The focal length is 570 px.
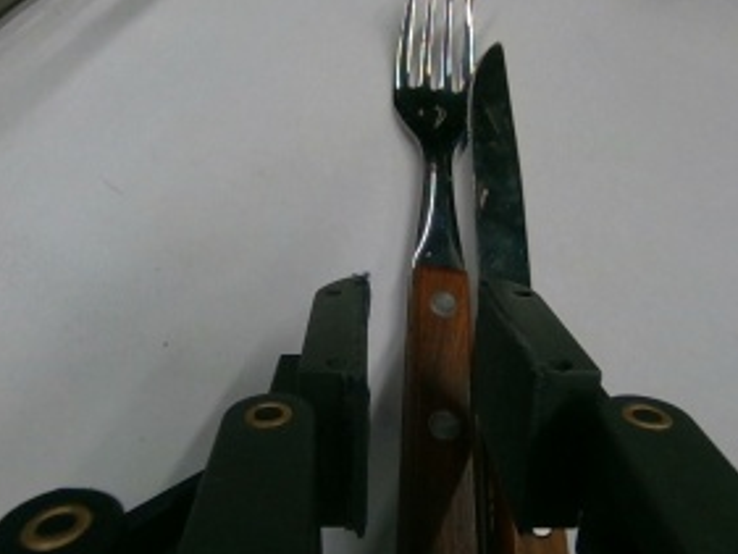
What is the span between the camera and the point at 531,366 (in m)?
0.074

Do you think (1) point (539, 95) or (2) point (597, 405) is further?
(1) point (539, 95)

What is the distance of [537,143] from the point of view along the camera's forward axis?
166mm

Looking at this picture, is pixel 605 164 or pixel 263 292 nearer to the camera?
pixel 263 292

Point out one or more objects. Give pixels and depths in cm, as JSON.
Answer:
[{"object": "wooden-handled fork", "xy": [434, 300], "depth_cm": 11.3}, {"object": "knife", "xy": [497, 171], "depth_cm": 15.4}]

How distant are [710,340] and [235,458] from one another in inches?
4.98

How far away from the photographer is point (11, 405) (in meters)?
0.117

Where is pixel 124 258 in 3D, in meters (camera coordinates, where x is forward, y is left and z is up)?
(0.136, 0.058, 0.004)

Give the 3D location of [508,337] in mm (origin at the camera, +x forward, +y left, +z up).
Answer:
(82, -20, -9)

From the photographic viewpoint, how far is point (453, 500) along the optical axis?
8.8 cm

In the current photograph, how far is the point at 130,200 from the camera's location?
0.472 ft

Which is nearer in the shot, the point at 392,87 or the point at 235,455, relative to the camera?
the point at 235,455

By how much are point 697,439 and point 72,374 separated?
11.6 centimetres

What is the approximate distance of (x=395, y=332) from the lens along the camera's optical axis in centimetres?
12.4

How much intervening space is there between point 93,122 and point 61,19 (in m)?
0.043

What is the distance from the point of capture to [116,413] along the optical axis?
0.388ft

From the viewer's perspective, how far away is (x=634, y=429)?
6.7 centimetres
